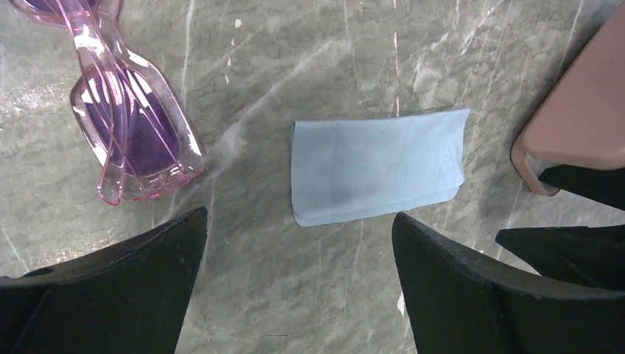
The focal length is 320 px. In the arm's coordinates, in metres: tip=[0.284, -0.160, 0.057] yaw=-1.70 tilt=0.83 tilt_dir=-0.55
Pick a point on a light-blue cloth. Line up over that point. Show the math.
Light-blue cloth: at (376, 167)
Where the gripper would land: (269, 196)
Gap right in the picture ≈ 0.070 m
Gap up in the picture ≈ 0.016 m
Picture right, in the arm's axes = (cos(yaw), sin(yaw)) = (cos(-1.70), sin(-1.70)) = (-0.129, -0.992)
Picture up, in the arm's axes = (-sin(yaw), cos(yaw)) = (0.992, -0.129)
Move = gap right × picture right + gap up × picture up = 0.070 × (-0.129, -0.992) + 0.016 × (0.992, -0.129) = (0.007, -0.072) m
New position = tip + move = (0.284, -0.160) + (0.007, -0.072) = (0.291, -0.232) m
Distance to move = √(0.007² + (-0.072)²) = 0.072 m
Lined up before the move (within 0.02 m)? 0.072 ≥ 0.02, so no
